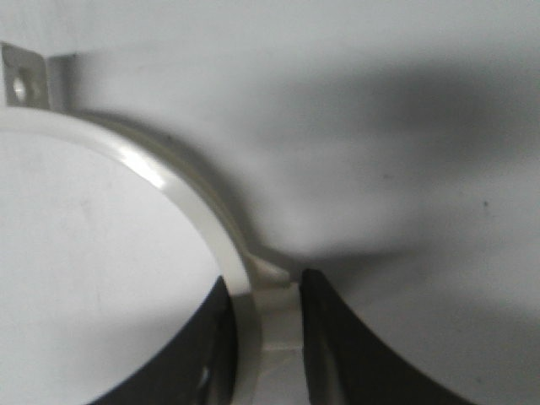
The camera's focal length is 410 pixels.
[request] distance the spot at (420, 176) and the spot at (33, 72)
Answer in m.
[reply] Approximately 0.116 m
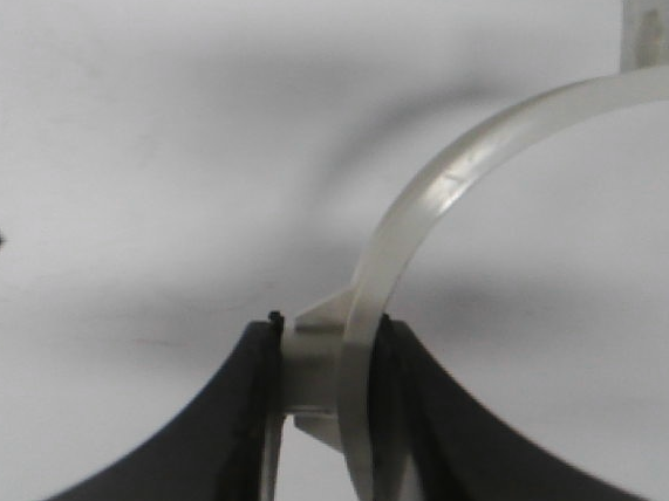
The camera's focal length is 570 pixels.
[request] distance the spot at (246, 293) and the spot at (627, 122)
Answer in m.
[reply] Approximately 0.133 m
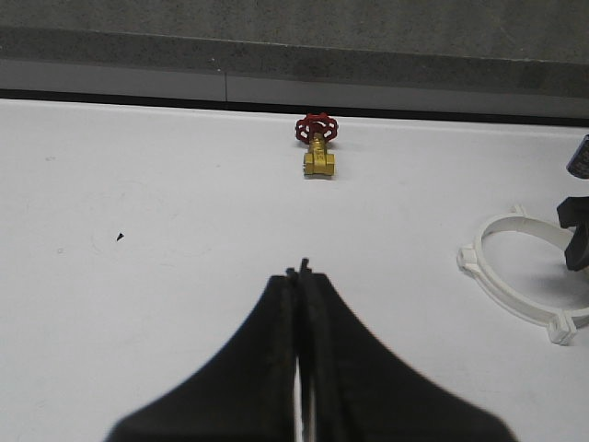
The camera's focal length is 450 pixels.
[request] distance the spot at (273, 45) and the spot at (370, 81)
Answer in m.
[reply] Approximately 0.133 m
